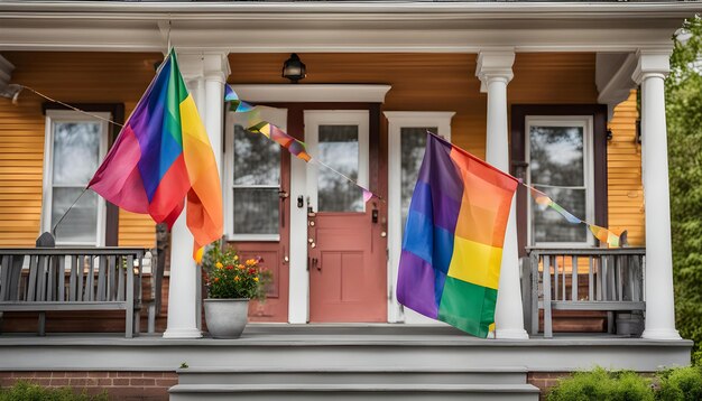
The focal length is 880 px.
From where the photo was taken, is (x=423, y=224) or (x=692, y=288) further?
(x=692, y=288)

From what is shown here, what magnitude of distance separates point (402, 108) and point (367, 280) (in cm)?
220

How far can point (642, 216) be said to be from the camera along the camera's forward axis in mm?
11117

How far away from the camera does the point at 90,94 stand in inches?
433

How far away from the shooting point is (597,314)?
10.6 meters

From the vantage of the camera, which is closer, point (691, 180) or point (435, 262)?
point (435, 262)

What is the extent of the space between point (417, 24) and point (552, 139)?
9.85 feet

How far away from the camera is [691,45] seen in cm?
2109

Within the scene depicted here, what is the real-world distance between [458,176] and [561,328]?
311 centimetres

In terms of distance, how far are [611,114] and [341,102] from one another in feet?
11.1

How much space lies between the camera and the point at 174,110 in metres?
8.18

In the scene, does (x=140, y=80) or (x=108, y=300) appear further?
(x=140, y=80)

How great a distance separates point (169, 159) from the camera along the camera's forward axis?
8.12 metres

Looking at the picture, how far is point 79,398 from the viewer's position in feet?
26.9

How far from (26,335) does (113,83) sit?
3311mm

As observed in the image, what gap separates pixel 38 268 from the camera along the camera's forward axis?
29.4ft

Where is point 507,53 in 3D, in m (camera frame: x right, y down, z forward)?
(1.61, -1.52, 9.06)

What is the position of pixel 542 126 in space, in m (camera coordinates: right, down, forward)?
(2.42, -0.95, 11.16)

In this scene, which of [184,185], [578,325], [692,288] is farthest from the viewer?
[692,288]

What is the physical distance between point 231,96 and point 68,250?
2.26m

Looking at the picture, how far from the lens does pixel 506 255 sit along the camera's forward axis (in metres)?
8.84

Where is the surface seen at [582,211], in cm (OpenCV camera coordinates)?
(291, 13, 1108)

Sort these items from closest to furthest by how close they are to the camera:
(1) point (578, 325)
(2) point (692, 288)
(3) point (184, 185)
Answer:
(3) point (184, 185), (1) point (578, 325), (2) point (692, 288)
